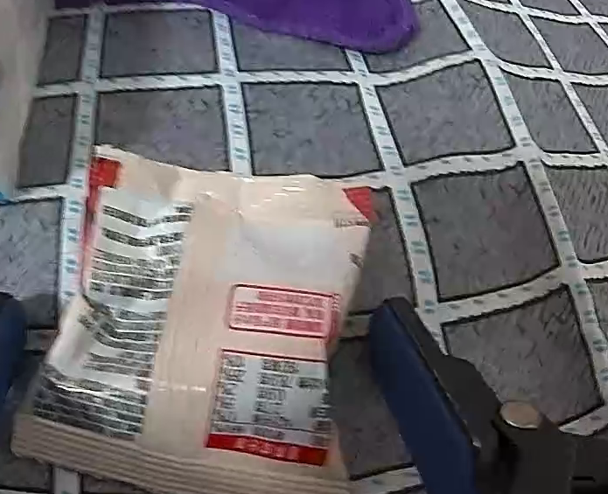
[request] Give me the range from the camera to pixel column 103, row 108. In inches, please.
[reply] around 5.6 in
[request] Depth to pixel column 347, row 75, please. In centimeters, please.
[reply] around 16.3 cm
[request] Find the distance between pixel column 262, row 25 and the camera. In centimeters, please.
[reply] around 16.7 cm
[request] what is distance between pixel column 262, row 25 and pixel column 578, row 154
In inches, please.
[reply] around 4.4 in
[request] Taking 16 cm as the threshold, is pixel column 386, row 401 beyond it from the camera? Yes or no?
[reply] no
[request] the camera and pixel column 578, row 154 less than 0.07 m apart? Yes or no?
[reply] no
